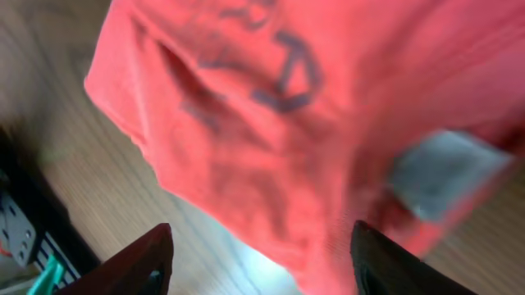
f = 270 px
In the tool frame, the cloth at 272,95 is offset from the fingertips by 0.7 cm to the right, 3.0 cm up and 9.5 cm forward.
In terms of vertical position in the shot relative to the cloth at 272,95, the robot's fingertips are further down.
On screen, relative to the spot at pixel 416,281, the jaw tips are higher.
